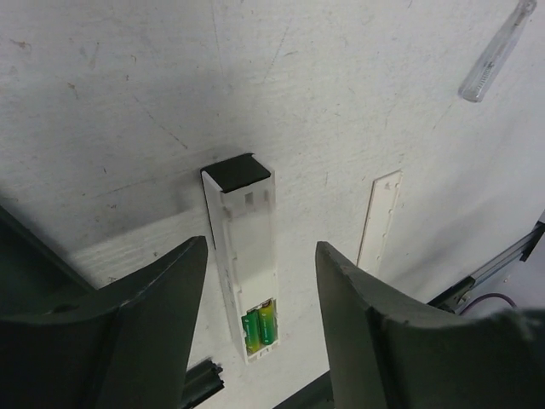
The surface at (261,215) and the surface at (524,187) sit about 44 centimeters from each other.
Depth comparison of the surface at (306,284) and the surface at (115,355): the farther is the surface at (306,284).
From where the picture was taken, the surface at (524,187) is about 44 centimeters away.
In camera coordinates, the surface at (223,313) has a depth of 22 centimeters.
